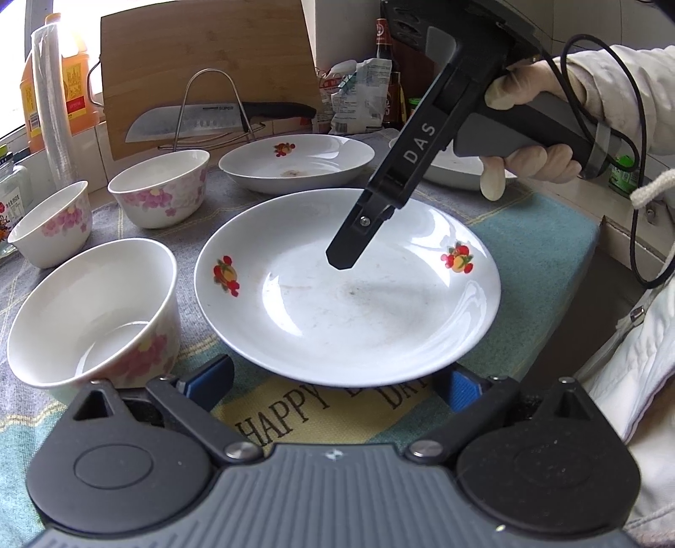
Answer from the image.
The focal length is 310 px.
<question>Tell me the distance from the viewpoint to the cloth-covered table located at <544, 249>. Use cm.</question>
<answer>It's about 24.4 centimetres away.</answer>
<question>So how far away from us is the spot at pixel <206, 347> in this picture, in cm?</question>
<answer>Roughly 16.1 centimetres.</answer>
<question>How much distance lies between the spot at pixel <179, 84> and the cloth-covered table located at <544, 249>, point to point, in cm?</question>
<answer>Close to 49.6 centimetres.</answer>
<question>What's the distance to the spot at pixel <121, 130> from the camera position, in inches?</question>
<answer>Approximately 12.5 inches.</answer>
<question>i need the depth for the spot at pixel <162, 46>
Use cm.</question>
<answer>I'd estimate 30.3 centimetres.</answer>
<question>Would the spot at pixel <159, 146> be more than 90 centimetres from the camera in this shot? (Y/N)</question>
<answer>N</answer>
